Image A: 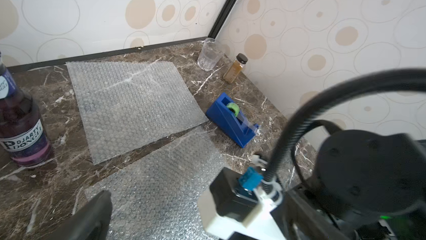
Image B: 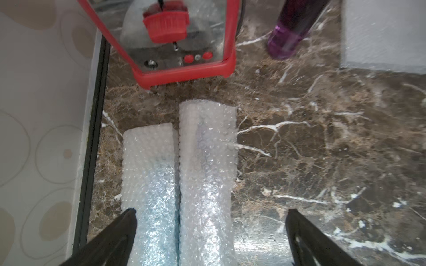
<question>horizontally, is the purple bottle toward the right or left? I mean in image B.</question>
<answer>Right.</answer>
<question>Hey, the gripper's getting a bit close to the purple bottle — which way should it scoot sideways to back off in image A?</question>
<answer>Right.</answer>
